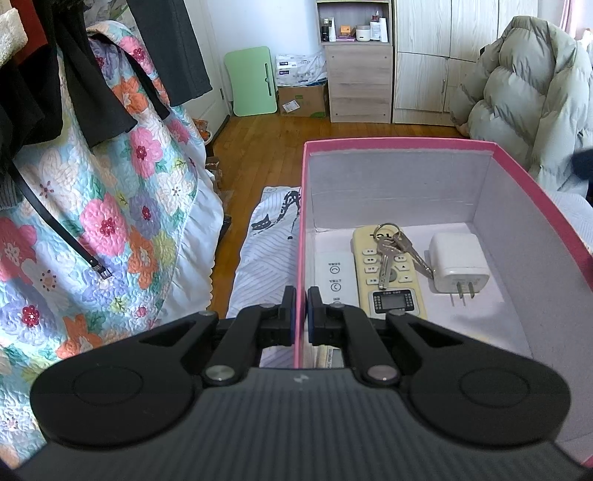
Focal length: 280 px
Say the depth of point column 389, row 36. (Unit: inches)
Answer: Estimated at 56.5 in.
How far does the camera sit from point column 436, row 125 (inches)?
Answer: About 70.5 in from the camera.
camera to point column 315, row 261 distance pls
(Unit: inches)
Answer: Estimated at 10.7 in.
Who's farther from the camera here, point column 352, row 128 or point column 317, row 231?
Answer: It's point column 352, row 128.
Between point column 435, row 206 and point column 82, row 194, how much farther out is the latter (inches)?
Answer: Around 7.8 in, I think.
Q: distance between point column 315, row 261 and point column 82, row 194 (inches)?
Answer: Best guess: 21.8 in.
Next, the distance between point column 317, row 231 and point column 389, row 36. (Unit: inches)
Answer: Around 71.3 in, point to point.
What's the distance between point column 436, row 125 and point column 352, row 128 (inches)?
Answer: It's about 26.1 in.
